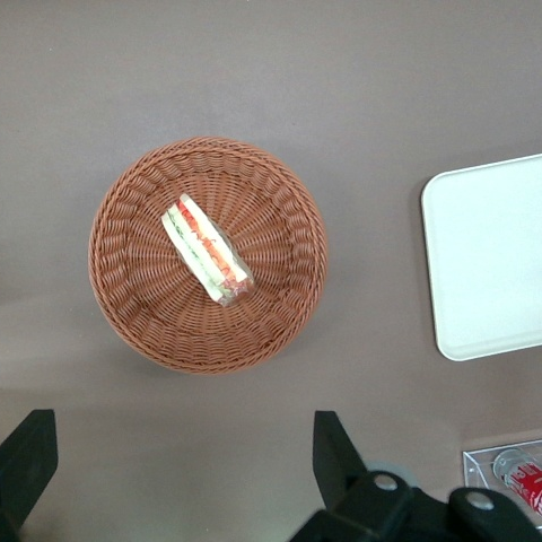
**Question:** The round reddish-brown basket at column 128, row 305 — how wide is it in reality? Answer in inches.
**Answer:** about 11.5 in

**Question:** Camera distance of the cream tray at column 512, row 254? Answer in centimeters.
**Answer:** about 60.1 cm

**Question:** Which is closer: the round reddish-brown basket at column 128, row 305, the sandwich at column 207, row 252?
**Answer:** the sandwich

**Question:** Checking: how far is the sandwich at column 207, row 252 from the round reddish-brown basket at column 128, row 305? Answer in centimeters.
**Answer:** about 14.7 cm

